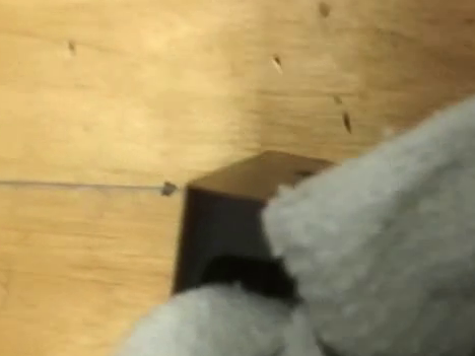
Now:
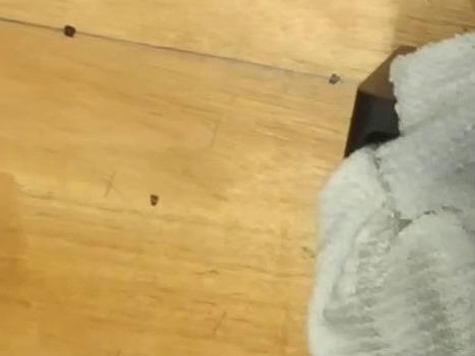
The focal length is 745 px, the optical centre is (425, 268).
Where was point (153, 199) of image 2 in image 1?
out of view
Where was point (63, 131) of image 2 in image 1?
out of view
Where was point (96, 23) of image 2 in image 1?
out of view
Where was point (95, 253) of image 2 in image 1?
out of view
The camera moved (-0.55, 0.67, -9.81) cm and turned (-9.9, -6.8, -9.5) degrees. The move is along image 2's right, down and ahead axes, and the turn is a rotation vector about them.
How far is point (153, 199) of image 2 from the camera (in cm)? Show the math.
Same point in image 1: out of view, so can't triangulate
Estimated depth: about 38.0 cm
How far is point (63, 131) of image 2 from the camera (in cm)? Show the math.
Same point in image 1: out of view, so can't triangulate
Estimated depth: about 37.1 cm
